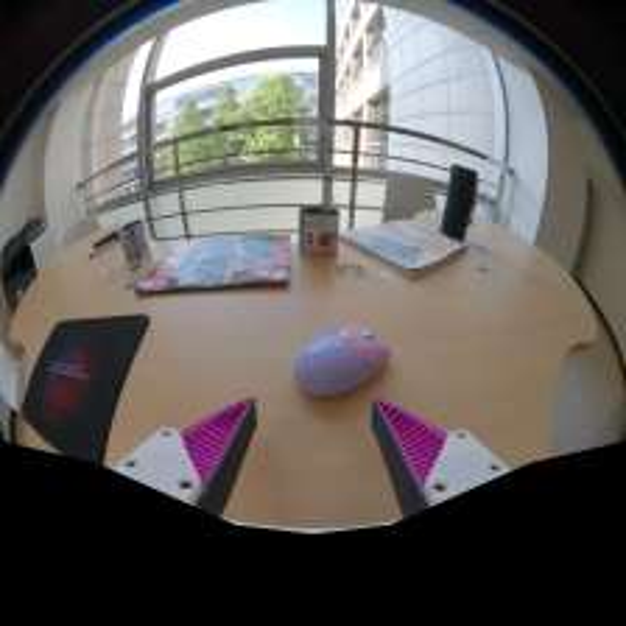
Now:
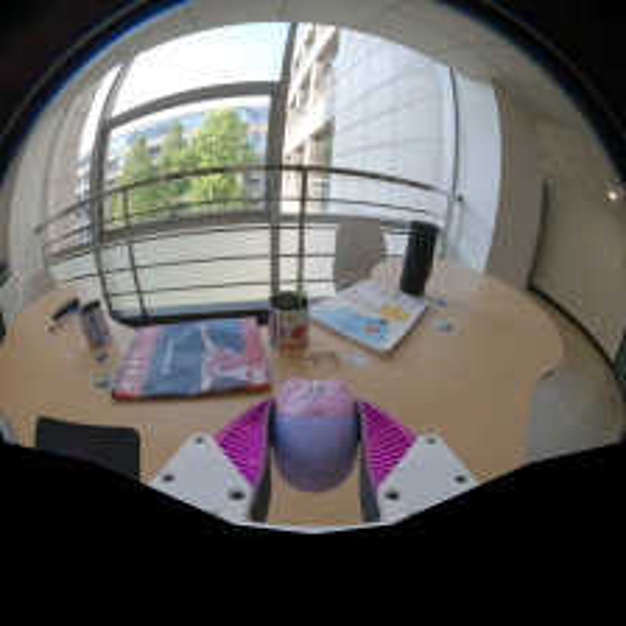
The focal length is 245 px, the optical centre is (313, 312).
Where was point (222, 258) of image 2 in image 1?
[273, 205]
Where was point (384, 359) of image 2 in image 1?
[411, 278]
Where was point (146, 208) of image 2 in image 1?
[198, 158]
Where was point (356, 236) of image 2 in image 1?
[407, 189]
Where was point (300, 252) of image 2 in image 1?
[352, 203]
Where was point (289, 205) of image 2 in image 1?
[342, 158]
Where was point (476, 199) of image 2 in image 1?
[526, 175]
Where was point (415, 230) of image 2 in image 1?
[455, 173]
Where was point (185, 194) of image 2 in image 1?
[239, 144]
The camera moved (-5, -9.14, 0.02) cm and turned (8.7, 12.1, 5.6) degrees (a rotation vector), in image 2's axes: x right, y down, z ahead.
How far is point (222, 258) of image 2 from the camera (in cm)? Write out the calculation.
Match in image 1: (273, 205)
Lens distortion: too large to triangulate
Estimated depth ≈ 165.1 cm
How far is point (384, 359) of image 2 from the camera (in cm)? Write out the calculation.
Match in image 1: (411, 278)
Lens distortion: too large to triangulate
Estimated depth ≈ 42.5 cm
